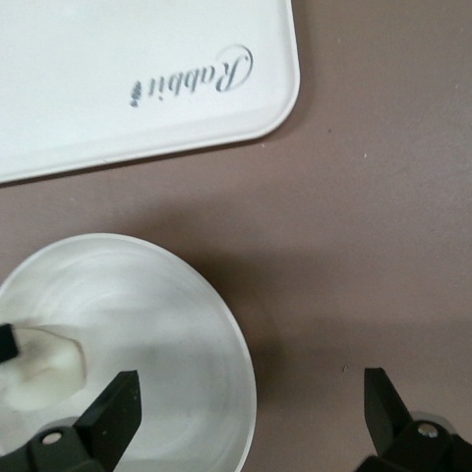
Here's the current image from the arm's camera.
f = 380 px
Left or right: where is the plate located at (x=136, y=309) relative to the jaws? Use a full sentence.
To reach the plate located at (x=136, y=309), the hand has to go left.
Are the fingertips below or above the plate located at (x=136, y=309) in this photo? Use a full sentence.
The fingertips appear below the plate located at (x=136, y=309) in the photo.
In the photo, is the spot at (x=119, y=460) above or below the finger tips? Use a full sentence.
In the photo, the spot at (x=119, y=460) is below the finger tips.
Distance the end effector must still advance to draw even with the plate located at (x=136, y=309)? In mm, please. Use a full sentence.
The along-axis distance from the fingertips to the plate located at (x=136, y=309) works out to 98 millimetres.
